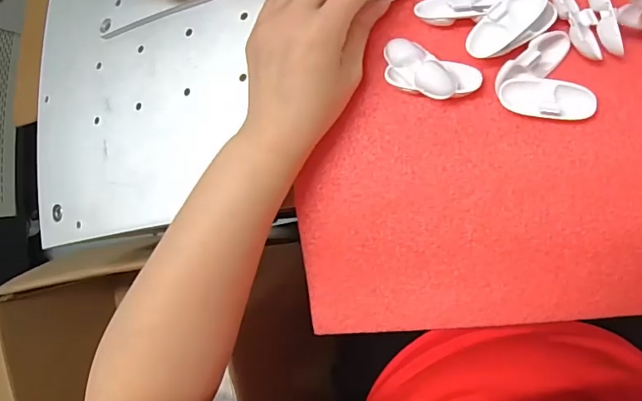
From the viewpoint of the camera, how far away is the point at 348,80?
1.034 ft

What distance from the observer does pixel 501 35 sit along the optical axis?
0.290 meters

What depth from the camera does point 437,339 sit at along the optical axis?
16.59 inches

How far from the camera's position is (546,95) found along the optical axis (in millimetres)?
286

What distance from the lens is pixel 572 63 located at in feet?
0.952

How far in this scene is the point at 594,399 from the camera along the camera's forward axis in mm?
313

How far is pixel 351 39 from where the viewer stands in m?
0.311

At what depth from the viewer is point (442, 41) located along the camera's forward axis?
319mm
